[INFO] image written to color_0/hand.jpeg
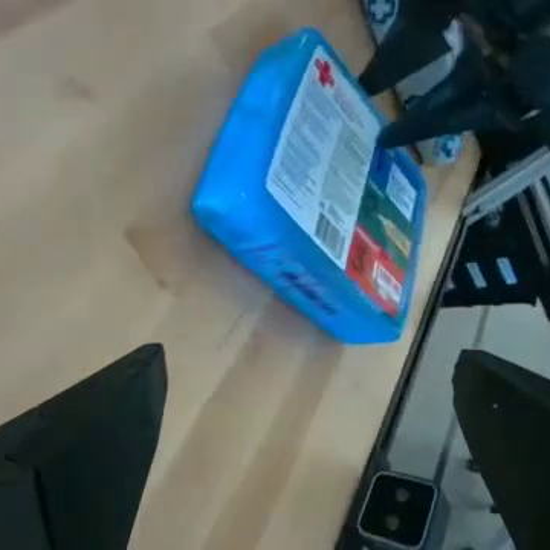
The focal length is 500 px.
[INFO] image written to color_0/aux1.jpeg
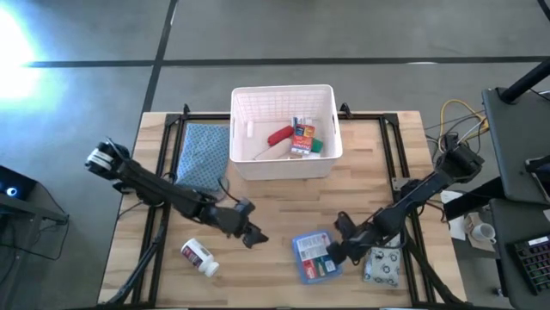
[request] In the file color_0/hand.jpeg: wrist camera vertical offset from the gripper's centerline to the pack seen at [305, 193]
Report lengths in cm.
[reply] up 0.8
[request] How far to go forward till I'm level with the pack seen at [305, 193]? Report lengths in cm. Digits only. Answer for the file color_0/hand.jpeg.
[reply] 16.8
